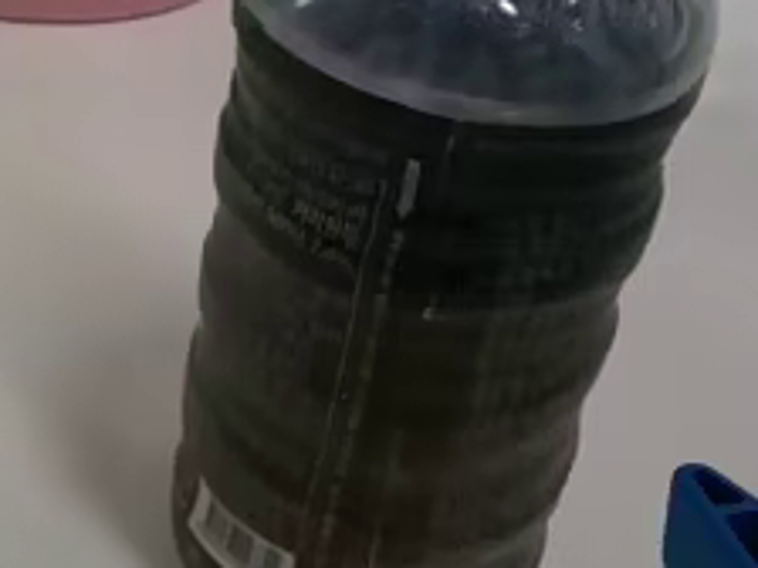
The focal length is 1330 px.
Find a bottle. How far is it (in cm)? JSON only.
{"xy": [468, 49], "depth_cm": 16.7}
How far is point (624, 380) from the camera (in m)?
0.308
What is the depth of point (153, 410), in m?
0.288
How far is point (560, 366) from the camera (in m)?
0.196
